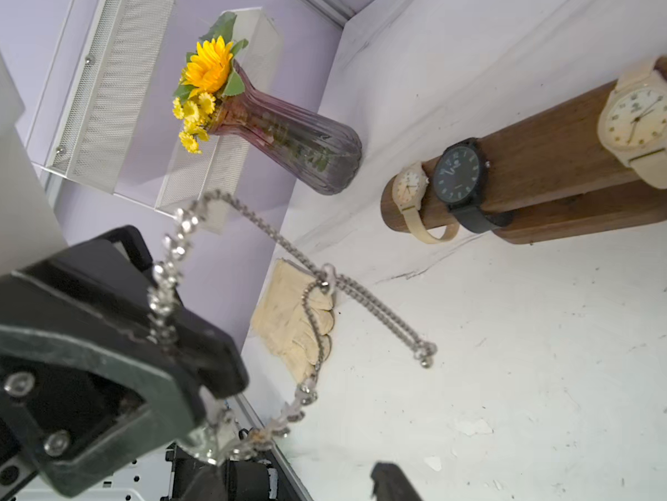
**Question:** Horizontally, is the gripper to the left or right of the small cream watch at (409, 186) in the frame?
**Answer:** Left

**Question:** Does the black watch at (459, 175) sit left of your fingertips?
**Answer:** No

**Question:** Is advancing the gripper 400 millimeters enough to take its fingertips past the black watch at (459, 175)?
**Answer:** Yes

